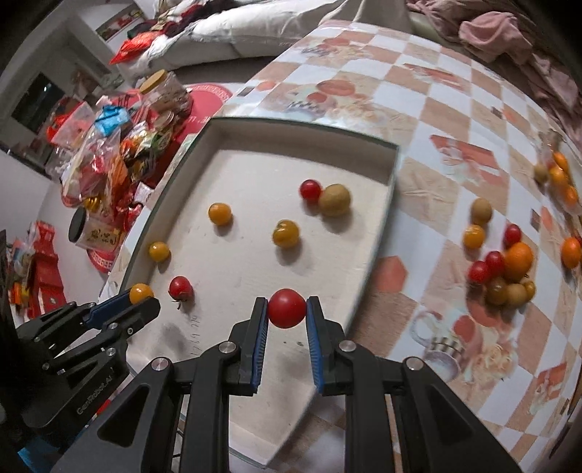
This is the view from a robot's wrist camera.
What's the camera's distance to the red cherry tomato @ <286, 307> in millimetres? 109 millimetres
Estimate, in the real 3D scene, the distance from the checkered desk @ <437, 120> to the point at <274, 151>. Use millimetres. 202 millimetres
